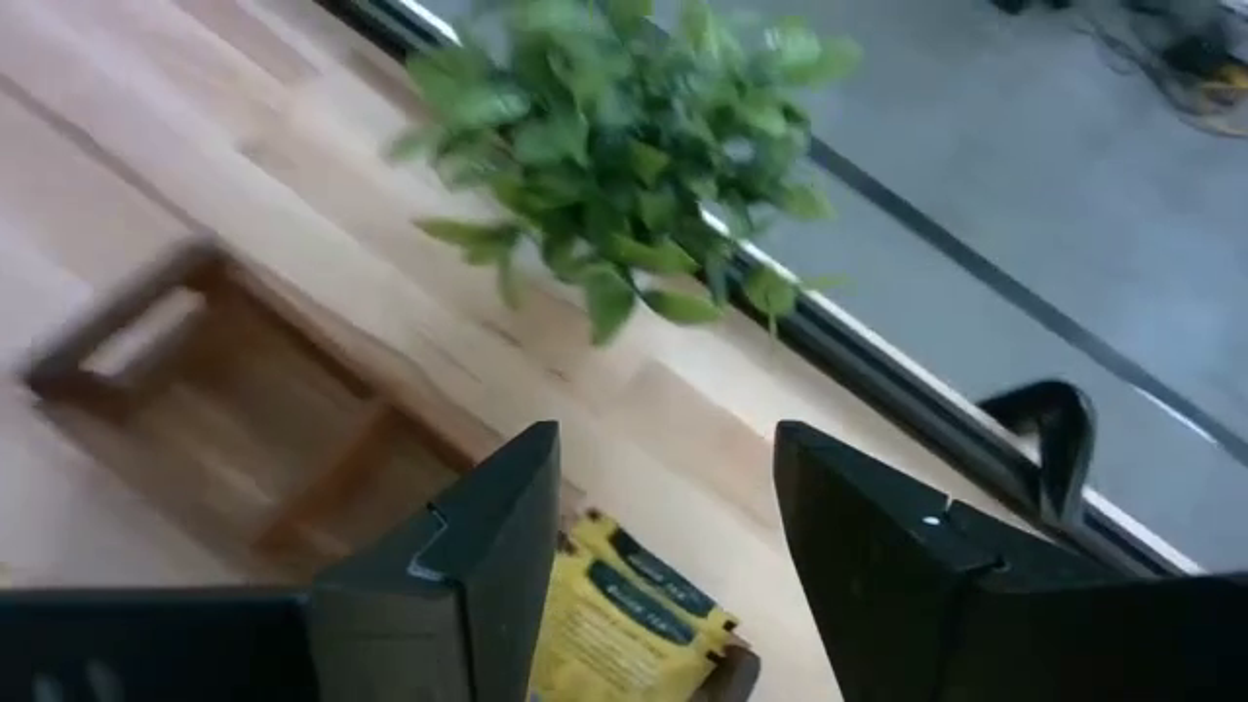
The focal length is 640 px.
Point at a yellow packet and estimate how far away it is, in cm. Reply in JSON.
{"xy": [599, 533], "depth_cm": 21.5}
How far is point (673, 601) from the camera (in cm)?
21.6
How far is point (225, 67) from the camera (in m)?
0.32
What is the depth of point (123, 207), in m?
0.28
